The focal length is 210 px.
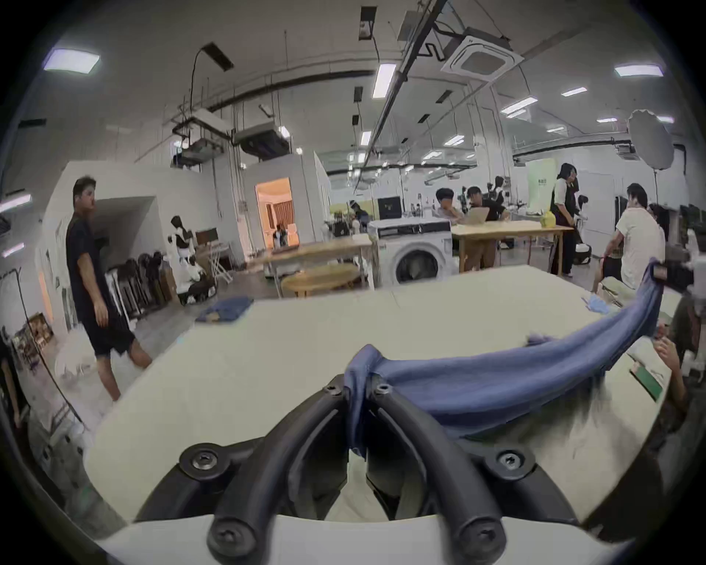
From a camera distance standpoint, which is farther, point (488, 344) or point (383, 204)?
point (383, 204)

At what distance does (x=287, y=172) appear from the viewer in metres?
5.46

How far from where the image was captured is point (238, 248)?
5.31 metres

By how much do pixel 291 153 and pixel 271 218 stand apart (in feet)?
7.01

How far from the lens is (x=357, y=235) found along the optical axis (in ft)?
6.20

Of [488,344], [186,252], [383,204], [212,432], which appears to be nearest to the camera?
[212,432]

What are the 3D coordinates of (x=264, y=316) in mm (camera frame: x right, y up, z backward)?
(-395, -150, -875)

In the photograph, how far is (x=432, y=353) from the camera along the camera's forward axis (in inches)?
20.83

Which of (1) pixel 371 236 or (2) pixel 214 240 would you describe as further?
(2) pixel 214 240

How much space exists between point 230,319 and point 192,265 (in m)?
3.03

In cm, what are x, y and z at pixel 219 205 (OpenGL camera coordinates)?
(-377.5, 220.8, -488.0)

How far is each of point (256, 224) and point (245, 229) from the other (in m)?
0.39

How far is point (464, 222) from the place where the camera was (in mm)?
1890

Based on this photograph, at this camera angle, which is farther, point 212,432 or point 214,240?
point 214,240

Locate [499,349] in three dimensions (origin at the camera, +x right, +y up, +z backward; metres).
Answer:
(0.408, -0.185, -0.477)

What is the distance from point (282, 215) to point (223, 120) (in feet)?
11.79

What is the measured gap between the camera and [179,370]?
0.50m

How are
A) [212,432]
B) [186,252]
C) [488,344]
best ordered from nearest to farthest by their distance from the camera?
[212,432] < [488,344] < [186,252]

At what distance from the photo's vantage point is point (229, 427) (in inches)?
12.94

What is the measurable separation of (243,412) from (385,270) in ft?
4.30

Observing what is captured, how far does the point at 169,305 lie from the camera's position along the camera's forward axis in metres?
2.99

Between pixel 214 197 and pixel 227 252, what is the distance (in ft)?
5.51

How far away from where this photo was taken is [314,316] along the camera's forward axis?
840 millimetres
